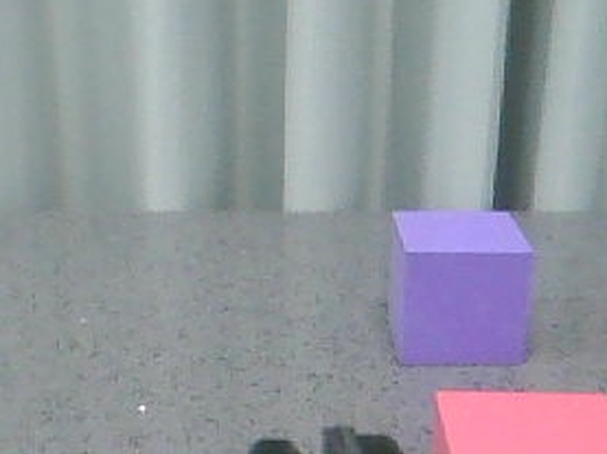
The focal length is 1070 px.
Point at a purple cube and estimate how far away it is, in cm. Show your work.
Pixel: (463, 264)
Endpoints: (461, 211), (461, 362)
Span in the image = 362 − 211 = 151 px
Actual span ≈ 7.6 cm
Distance from the camera = focal length × actual span ÷ span in the image = 1070 × 7.6 ÷ 151 = 53.9 cm
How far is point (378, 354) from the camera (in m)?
0.53
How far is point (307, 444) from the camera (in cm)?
44.7
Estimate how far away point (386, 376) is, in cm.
50.6
